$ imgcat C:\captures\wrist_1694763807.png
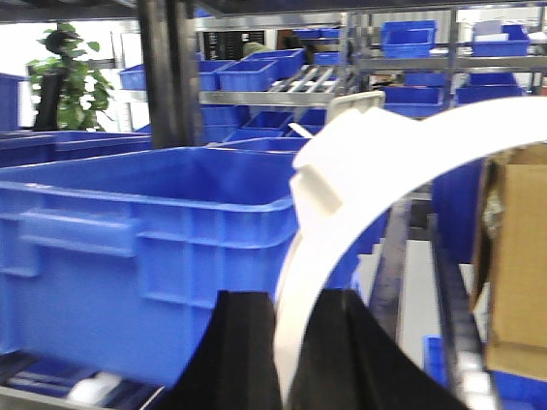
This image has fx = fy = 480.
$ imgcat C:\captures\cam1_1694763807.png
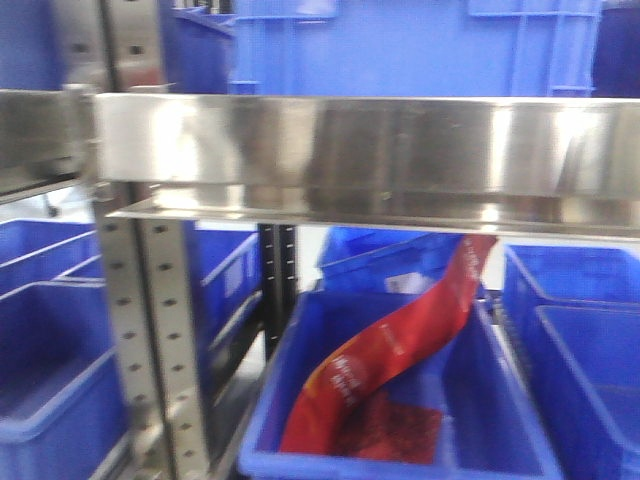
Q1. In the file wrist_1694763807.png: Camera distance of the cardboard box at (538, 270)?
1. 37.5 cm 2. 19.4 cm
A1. 1.

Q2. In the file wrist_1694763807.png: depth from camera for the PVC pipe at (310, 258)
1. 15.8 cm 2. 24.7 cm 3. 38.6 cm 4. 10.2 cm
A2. 4.

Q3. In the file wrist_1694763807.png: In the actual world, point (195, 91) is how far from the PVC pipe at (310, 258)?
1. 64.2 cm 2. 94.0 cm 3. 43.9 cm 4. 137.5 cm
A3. 2.

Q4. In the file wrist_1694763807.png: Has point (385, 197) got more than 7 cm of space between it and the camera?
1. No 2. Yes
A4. 2.

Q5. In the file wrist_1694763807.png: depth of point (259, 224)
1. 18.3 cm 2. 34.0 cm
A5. 2.

